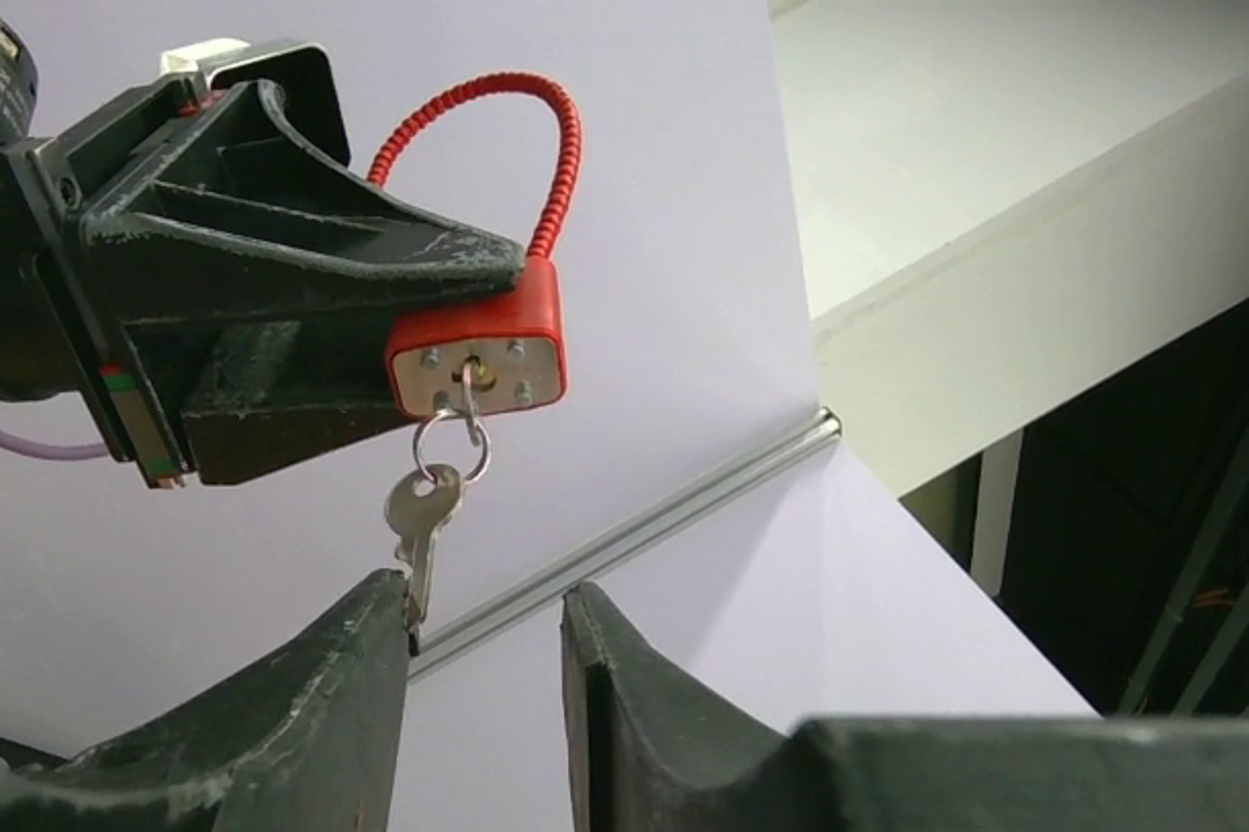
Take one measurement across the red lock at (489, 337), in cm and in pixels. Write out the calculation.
Real span ≈ 3.2 cm
Opposite edges: (387, 349), (560, 329)
Apparent span = sqrt((560 - 387)^2 + (349 - 329)^2) = 174 px
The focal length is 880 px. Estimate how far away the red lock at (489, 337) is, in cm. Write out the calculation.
Depth = focal length * real span / apparent span = 880 * 3.2 / 174 = 16.2 cm
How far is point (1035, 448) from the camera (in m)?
2.798
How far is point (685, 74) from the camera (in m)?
0.658
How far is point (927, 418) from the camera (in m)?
1.534
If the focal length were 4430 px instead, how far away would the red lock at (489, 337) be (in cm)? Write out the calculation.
Depth = focal length * real span / apparent span = 4430 * 3.2 / 174 = 81.5 cm
